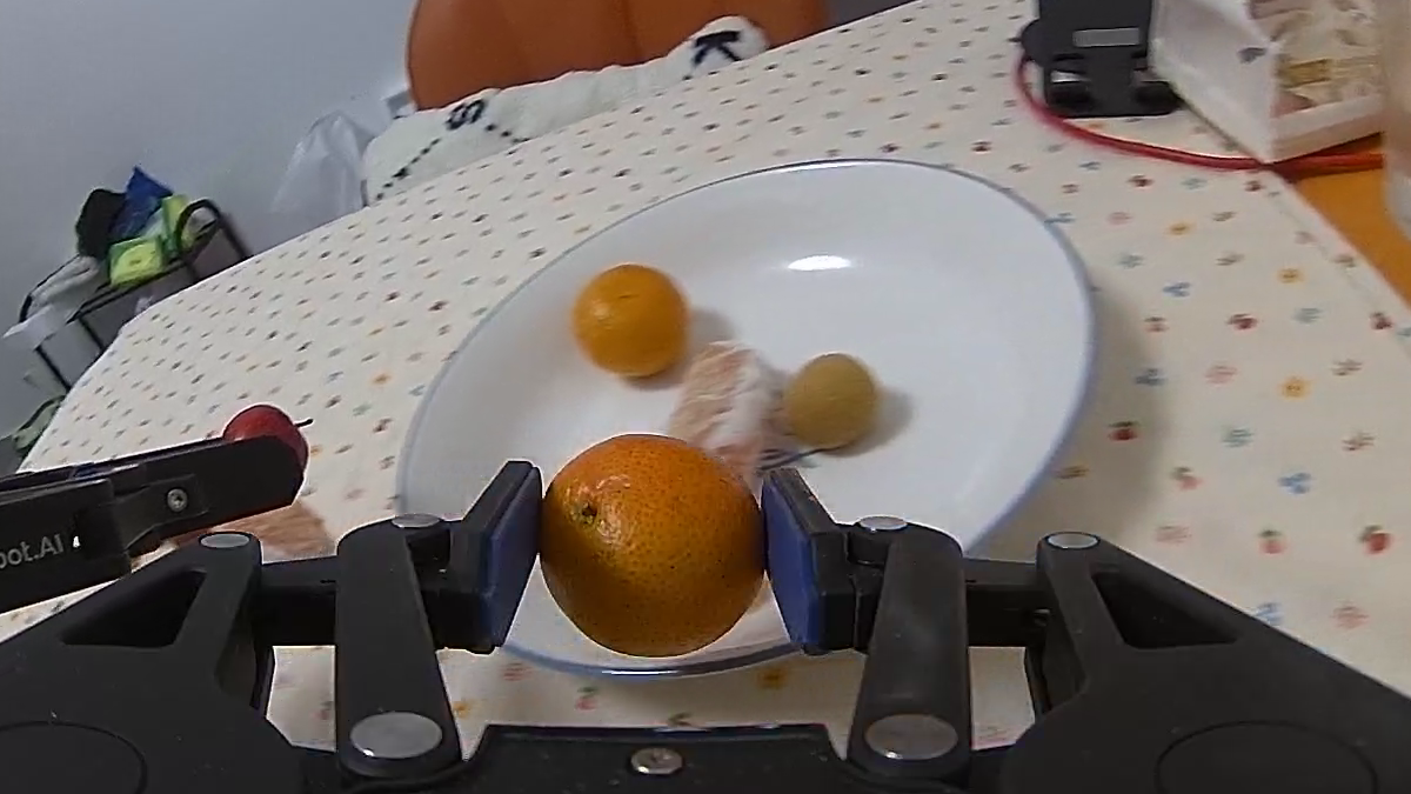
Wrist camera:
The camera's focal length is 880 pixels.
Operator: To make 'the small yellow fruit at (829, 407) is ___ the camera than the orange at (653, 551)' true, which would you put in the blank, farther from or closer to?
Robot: farther from
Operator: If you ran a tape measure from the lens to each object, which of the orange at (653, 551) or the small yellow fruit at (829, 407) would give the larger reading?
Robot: the small yellow fruit
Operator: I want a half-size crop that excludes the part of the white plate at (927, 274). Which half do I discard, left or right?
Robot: right
